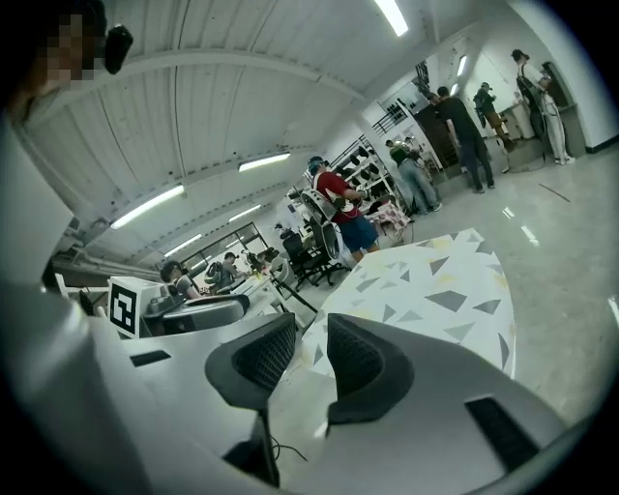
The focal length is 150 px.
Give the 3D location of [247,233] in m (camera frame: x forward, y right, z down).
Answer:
(4.781, -2.201, -0.318)

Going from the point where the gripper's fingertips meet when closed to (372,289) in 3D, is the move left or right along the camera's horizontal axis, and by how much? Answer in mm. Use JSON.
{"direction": "right", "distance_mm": 264}

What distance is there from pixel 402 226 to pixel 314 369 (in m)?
1.911

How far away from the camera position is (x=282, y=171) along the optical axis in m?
4.352

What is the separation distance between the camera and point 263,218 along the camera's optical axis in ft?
15.842

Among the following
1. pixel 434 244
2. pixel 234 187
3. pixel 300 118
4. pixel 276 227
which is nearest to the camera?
pixel 434 244

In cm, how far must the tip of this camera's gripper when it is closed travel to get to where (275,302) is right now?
173.4

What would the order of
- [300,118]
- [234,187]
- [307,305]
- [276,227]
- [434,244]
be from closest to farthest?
[434,244]
[307,305]
[300,118]
[234,187]
[276,227]

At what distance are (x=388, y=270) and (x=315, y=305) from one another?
5.472ft

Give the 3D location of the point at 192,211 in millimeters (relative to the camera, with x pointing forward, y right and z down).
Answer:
(3114, -3030, -808)

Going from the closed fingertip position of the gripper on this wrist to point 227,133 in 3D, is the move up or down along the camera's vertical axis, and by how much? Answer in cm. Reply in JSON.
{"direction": "up", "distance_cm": 177.7}

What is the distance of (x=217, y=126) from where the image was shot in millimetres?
1548

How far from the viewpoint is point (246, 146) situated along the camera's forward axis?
2375mm

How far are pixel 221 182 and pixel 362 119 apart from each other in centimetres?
353.7

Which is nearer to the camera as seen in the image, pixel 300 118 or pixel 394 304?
pixel 394 304

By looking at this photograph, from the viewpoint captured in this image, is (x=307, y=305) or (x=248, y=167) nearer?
(x=307, y=305)

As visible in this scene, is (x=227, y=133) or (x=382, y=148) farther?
(x=382, y=148)

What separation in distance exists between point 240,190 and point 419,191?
436.5 centimetres

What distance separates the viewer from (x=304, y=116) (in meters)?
2.422

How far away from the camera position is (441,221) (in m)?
1.806

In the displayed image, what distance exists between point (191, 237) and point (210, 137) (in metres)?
3.523

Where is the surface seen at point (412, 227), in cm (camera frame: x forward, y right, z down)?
(226.7, 177.6, -26.4)

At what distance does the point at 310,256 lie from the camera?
9.255ft

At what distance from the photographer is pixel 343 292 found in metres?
0.681

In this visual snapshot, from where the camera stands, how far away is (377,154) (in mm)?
2916

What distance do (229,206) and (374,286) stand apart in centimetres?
470.7

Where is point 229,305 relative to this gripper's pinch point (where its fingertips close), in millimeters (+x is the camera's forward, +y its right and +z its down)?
(62, -100, 29)
